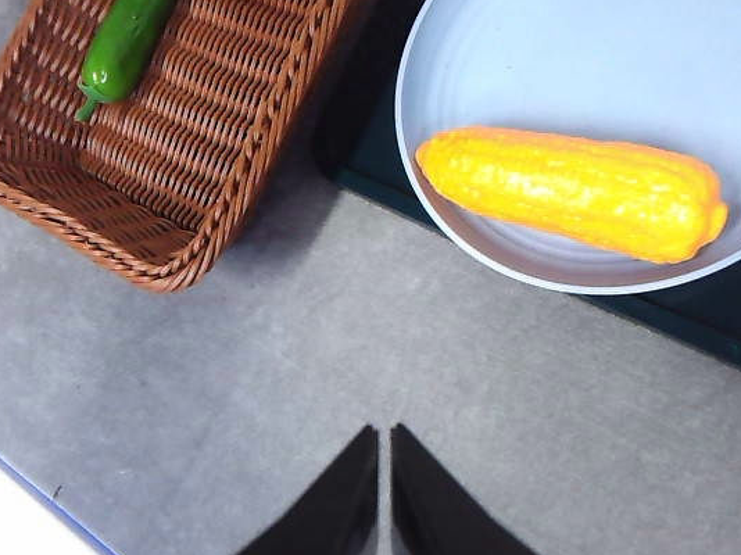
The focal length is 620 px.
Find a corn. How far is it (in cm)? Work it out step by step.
Pixel: (637, 200)
Endpoints: (421, 146), (724, 222)
Apparent size = sqrt((724 - 421)^2 + (222 - 146)^2) = 312 px
True size: about 13.8 cm
Distance from the camera = focal length * true size / apparent size = 620 * 13.8 / 312 = 27.4 cm
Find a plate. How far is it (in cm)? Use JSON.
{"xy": [686, 57], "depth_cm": 30.1}
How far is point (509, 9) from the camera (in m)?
0.331
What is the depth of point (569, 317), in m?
0.305
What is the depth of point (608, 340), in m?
0.297
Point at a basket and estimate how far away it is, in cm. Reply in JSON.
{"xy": [150, 186], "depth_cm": 38.5}
